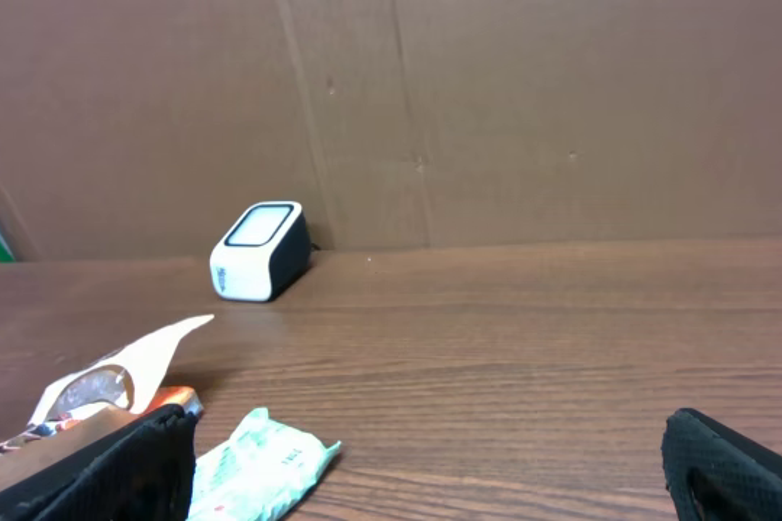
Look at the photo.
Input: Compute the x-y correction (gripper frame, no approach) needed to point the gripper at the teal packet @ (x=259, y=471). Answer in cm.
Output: It's 12.0 cm left and 18.4 cm down.
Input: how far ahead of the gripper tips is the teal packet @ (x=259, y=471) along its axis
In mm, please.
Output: 149 mm or so.
